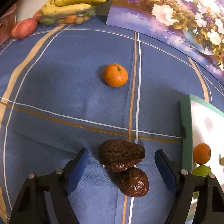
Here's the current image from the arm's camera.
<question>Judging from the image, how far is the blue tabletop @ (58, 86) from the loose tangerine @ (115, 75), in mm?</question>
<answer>around 83 millimeters</answer>
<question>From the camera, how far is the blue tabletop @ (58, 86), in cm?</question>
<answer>around 13.9 centimeters</answer>
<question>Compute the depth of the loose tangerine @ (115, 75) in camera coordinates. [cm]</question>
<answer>around 13.5 centimeters</answer>
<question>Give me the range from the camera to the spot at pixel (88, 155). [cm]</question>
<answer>around 10.7 centimeters</answer>
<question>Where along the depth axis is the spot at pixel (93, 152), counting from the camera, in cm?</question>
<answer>around 11.7 centimeters</answer>
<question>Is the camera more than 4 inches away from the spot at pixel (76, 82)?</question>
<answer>yes</answer>
